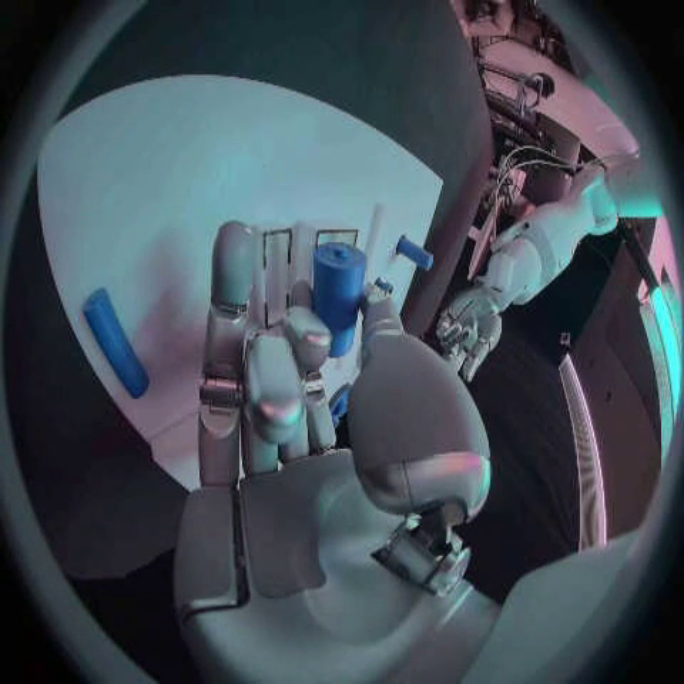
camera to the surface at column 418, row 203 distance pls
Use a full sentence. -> Seen from the camera, the surface at column 418, row 203 lies at a depth of 20.7 cm.
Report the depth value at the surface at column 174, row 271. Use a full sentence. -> The distance from the camera to the surface at column 174, row 271 is 7.2 cm.
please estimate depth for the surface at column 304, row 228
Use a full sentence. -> The camera is separated from the surface at column 304, row 228 by 11.9 cm.
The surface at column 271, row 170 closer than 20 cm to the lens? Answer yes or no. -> Yes
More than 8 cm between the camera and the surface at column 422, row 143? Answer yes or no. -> Yes
